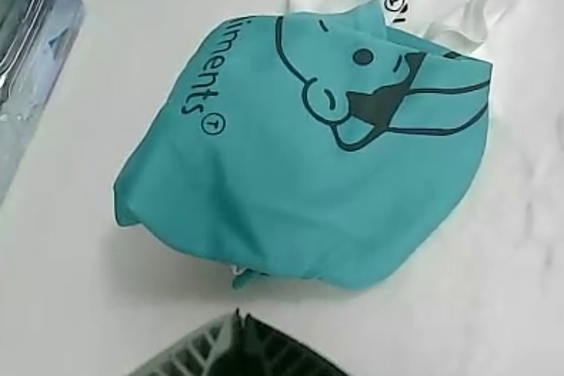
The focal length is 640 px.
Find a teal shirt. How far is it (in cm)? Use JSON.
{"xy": [314, 140], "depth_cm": 31.1}
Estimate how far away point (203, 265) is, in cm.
36.9
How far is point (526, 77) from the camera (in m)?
0.322
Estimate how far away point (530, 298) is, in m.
0.281
